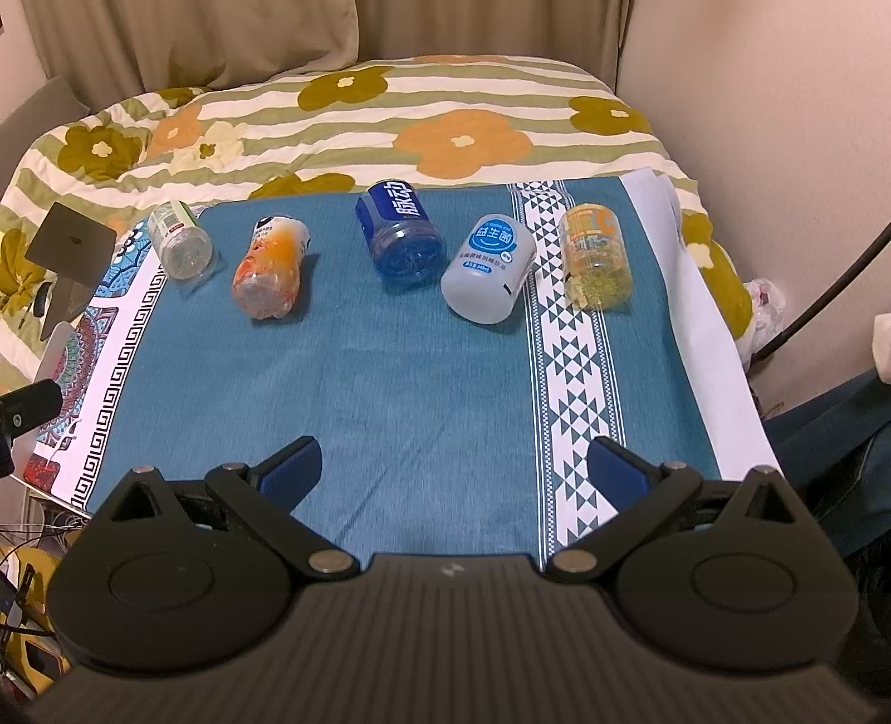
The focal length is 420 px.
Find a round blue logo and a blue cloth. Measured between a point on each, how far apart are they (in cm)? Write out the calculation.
Round blue logo: pixel (493, 237), depth ≈ 32.1 cm
Blue cloth: pixel (416, 400), depth ≈ 31.3 cm
Difference across the image ≈ 14.1 cm
Depth difference = 32.1 − 31.3 = 0.8 cm
Total distance = √(difference across the image² + depth difference²) = √(14.1² + 0.8²) = 14.1 cm
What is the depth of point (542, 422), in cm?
30.0
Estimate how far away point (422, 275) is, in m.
0.36
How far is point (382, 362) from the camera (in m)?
0.33
